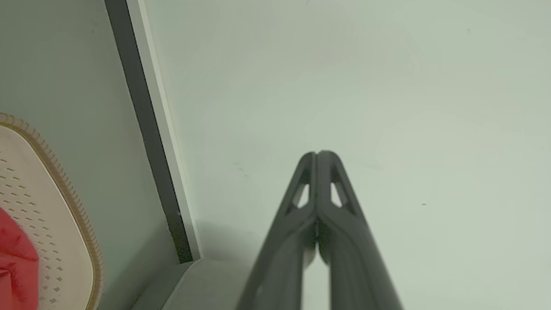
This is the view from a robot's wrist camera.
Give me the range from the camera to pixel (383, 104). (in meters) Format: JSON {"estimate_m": 0.344}
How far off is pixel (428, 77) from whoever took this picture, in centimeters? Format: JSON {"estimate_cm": 31.7}
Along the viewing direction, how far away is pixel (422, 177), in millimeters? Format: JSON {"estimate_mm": 361}
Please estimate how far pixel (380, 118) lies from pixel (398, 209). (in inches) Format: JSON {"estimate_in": 4.4}
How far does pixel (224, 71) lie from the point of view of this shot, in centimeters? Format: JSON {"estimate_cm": 39.9}
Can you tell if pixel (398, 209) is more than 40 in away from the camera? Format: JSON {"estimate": false}
